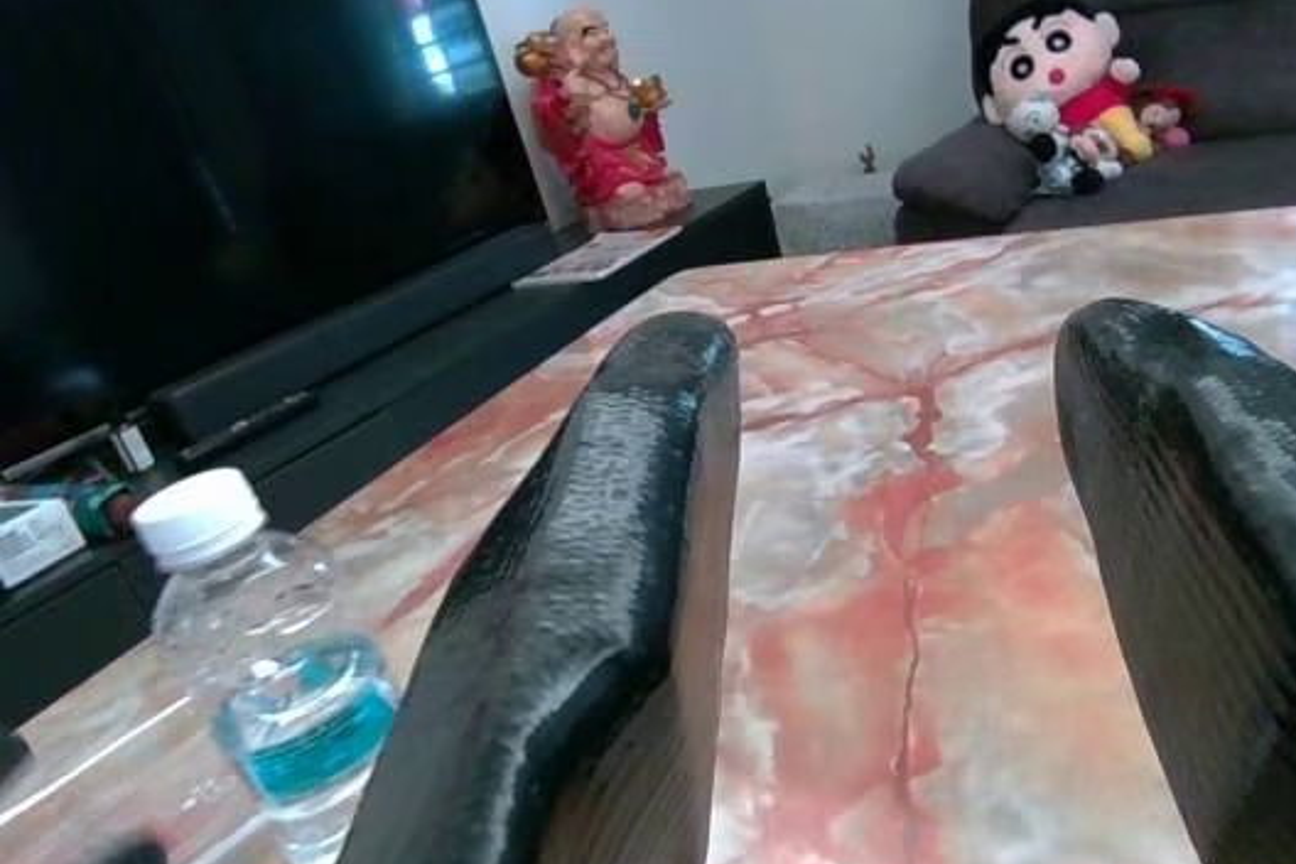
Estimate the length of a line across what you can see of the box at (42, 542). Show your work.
Physical size ≈ 7.3 cm
Edge pixels: (42, 501), (42, 570)
Apparent size = 570 - 501 = 69 px
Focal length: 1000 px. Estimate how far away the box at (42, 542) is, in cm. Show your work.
Distance = focal length × physical size / apparent size = 1000 × 7.3 / 69 = 105.8 cm
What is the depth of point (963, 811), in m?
0.291
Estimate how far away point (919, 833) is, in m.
0.288
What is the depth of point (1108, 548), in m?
0.089
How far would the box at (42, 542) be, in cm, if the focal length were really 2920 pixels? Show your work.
Distance = focal length × physical size / apparent size = 2920 × 7.3 / 69 = 308.9 cm
